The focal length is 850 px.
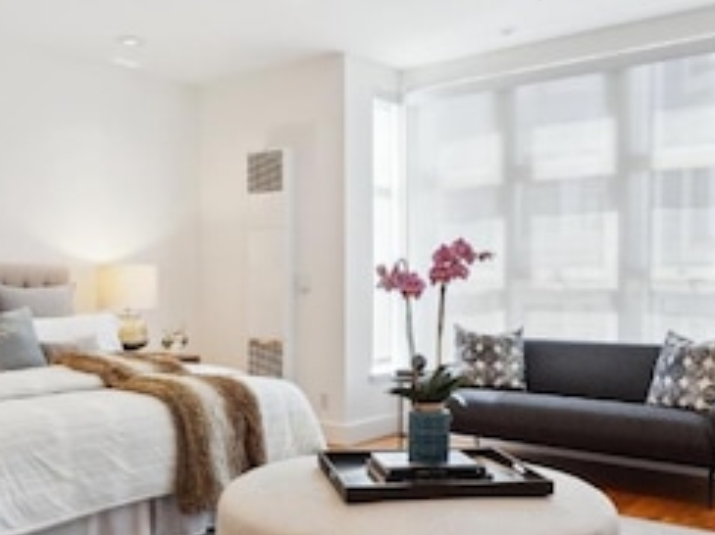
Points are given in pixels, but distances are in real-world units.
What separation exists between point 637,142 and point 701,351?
1.42 m

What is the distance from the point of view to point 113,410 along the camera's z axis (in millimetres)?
3203

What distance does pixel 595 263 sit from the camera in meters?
5.55

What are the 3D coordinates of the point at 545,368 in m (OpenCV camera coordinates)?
(1.14, 0.64, 5.34)

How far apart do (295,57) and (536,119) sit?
1.68 meters

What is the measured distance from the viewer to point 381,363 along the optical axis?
243 inches

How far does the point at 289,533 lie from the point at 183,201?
15.0 feet

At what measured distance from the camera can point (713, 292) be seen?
5111 millimetres

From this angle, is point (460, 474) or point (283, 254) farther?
point (283, 254)

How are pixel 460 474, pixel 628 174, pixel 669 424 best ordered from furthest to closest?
pixel 628 174 > pixel 669 424 > pixel 460 474

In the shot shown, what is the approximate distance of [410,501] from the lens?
2.43 m

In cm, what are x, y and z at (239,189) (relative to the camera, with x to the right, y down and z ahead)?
(-89, -57, 625)

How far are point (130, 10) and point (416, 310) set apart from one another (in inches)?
115

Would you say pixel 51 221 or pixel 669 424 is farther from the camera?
pixel 51 221

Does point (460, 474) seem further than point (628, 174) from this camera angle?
No

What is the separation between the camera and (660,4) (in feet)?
16.3

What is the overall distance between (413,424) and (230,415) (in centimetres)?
118

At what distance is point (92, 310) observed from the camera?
5648 millimetres

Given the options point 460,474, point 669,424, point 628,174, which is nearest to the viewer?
point 460,474

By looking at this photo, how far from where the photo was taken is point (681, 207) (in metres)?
5.24

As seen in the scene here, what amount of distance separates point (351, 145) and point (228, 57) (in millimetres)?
1039

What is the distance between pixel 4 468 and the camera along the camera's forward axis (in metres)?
2.75

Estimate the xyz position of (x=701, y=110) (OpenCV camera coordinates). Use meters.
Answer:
(1.98, -0.91, 5.17)
